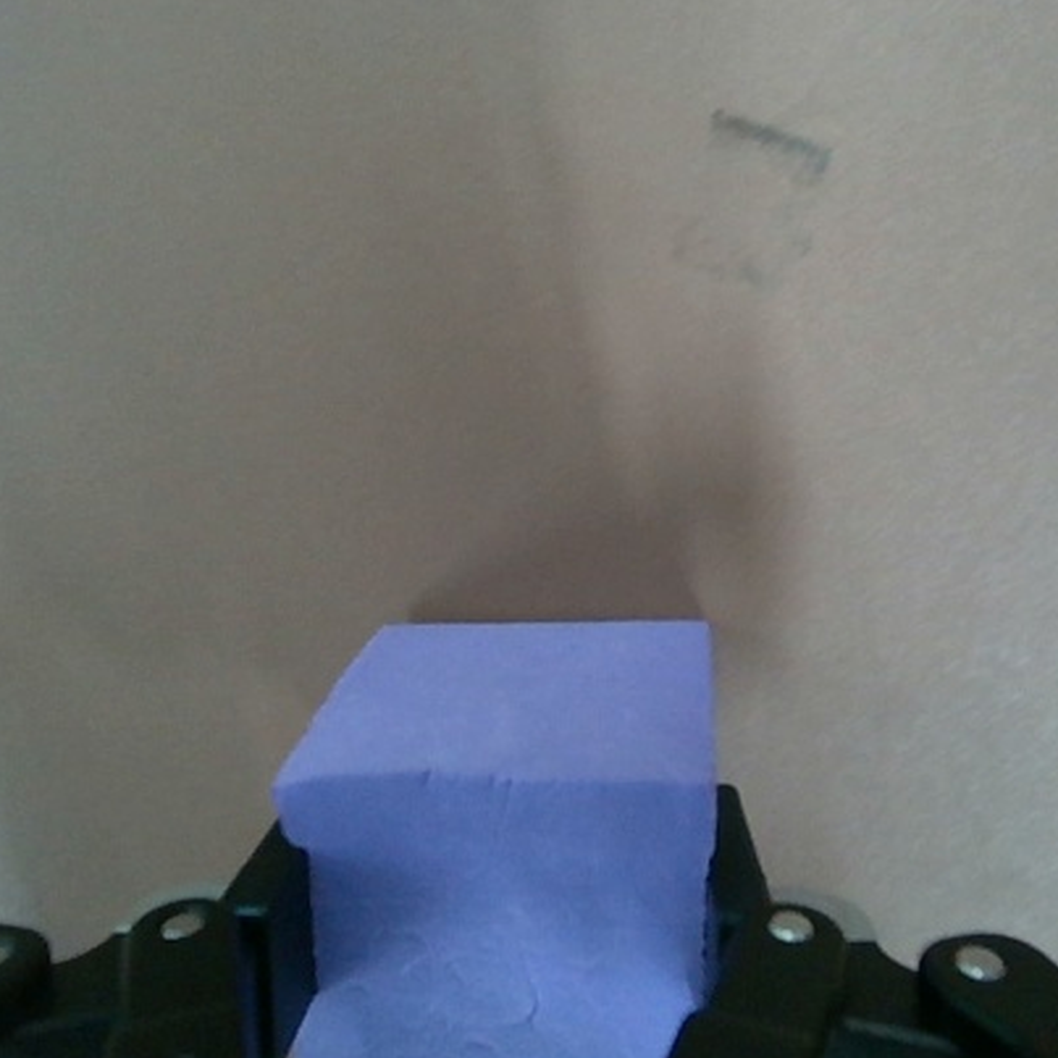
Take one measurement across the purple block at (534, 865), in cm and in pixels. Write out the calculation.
Actual size ≈ 5.2 cm
Opposite edges: (313, 865), (707, 865)
Size in pixels = 707 - 313 = 394 px
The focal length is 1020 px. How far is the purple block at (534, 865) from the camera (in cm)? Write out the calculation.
Distance from the camera = focal length × actual size / size in pixels = 1020 × 5.2 / 394 = 13.5 cm
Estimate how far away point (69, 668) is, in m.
0.202
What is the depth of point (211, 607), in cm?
19.5
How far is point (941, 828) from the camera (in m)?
0.183
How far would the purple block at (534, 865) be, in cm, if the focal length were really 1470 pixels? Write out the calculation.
Distance from the camera = focal length × actual size / size in pixels = 1470 × 5.2 / 394 = 19.4 cm
